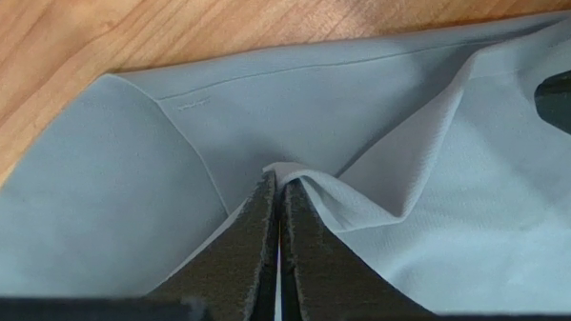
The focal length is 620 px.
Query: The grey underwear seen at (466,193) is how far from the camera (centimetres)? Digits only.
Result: 17.4
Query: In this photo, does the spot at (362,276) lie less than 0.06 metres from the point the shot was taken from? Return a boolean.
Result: false
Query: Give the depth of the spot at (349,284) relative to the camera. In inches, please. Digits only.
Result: 3.4
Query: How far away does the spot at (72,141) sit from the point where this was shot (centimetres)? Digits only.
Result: 16.4
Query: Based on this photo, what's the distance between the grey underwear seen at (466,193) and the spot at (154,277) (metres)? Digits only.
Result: 0.089
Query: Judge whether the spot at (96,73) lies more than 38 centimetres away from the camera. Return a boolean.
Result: false
